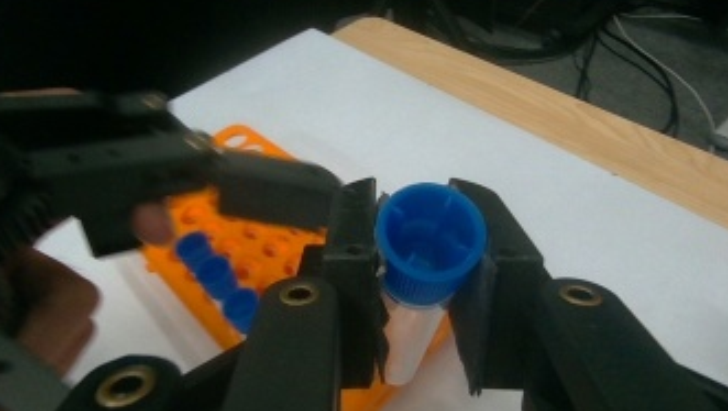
Is the spot at pixel (335, 278) nearer to the point the photo was taken from than the spot at pixel (1, 332)? Yep.
depth from camera for the blue cap located at (429, 229)
Use mm. Number only. 88
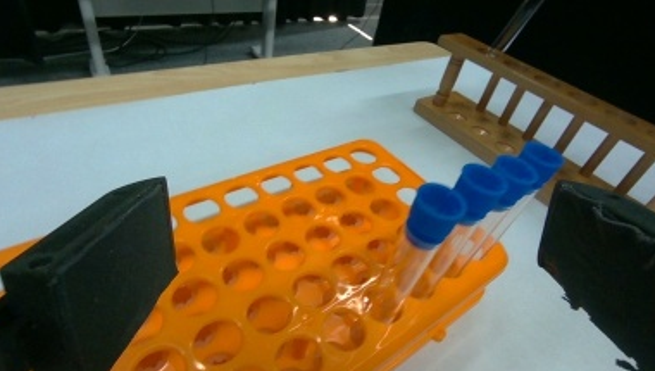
Is the tubes located at (473, 199) nearer to the point the photo was taken from than the rack located at (300, 282)? Yep.
depth from camera for the spot at pixel (617, 332)
Use mm. Number only. 69
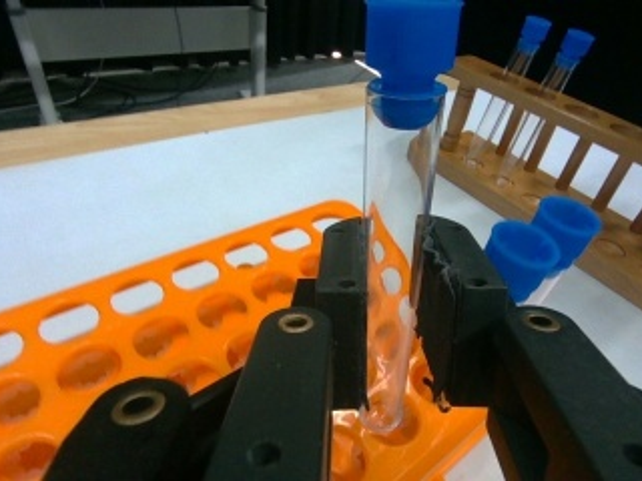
Is the orange rack located at (127, 321) nearer to the point the photo was taken from than the blue-capped test tube located at (398, 231)? Nope.
depth from camera for the spot at pixel (452, 307)
Use mm. Number only. 74
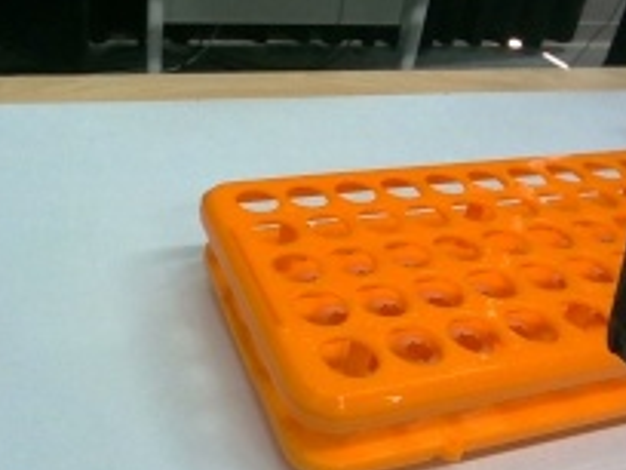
Is the orange rack located at (461, 299) nearer to the point the photo was taken from than the spot at pixel (274, 155)? Yep.
depth from camera for the spot at pixel (179, 290)
Use mm. Number only. 298
